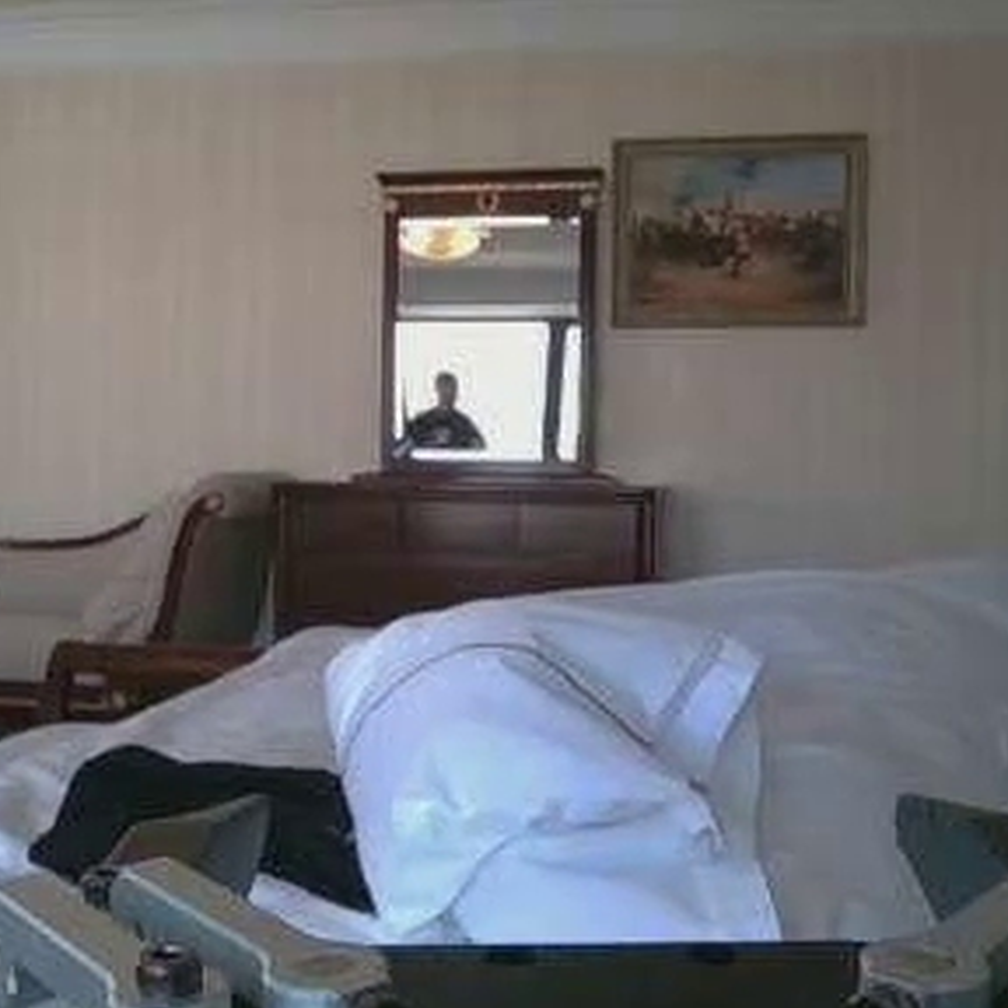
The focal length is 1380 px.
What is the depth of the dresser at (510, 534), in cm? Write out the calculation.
Actual size ≈ 113.1 cm
Opposite edges: (279, 560), (655, 518)
Apparent size = √((655 - 279)² + (560 - 518)²) = 378 px
Depth = focal length × actual size / apparent size = 1380 × 113.1 / 378 = 412.9 cm
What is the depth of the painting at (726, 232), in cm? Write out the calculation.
Actual size ≈ 77.6 cm
Opposite edges: (614, 232), (862, 232)
Apparent size = 862 - 614 = 248 px
Depth = focal length × actual size / apparent size = 1380 × 77.6 / 248 = 431.8 cm
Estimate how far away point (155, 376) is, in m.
4.698
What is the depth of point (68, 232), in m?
4.731
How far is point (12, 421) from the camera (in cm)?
478.7
